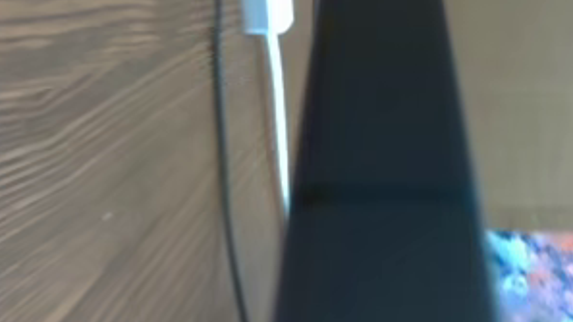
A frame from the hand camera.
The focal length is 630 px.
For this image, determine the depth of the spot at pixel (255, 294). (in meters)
0.524 m
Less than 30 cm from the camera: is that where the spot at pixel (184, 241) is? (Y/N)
N
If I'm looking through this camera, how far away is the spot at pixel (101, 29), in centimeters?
31.8 cm
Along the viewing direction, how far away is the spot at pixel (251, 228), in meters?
0.515 m
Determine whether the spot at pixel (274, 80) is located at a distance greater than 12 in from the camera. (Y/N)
Y
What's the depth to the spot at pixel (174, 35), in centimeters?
38.8 cm
